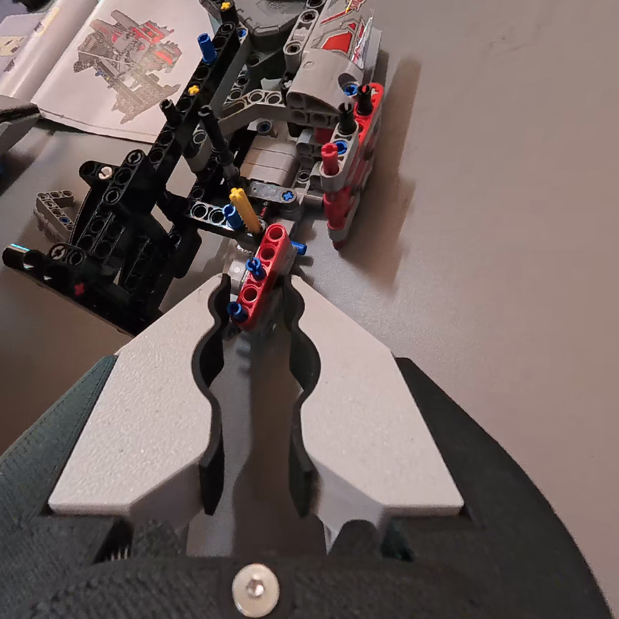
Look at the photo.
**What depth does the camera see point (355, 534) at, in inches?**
2.4 inches

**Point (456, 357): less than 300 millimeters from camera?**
Yes

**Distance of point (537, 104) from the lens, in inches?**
6.7 inches

